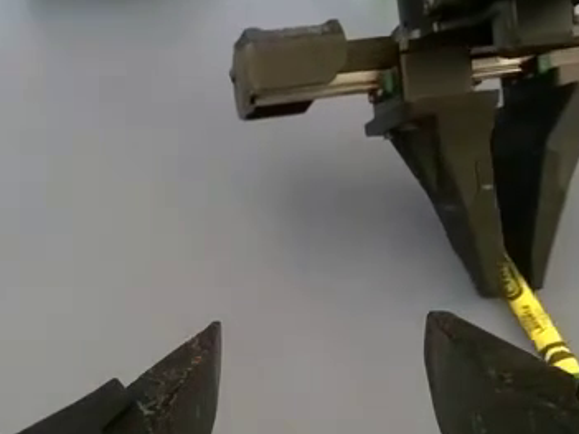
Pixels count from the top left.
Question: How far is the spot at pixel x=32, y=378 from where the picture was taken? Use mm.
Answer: 177 millimeters.

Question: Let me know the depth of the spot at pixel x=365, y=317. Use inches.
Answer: 7.7 inches.

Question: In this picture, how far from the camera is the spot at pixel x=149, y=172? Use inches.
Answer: 9.7 inches.

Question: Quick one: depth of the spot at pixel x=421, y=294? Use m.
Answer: 0.202 meters.

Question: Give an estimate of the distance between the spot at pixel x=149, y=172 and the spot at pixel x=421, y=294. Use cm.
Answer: 13.3 centimeters.

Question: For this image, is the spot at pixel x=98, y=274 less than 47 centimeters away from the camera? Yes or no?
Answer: Yes.

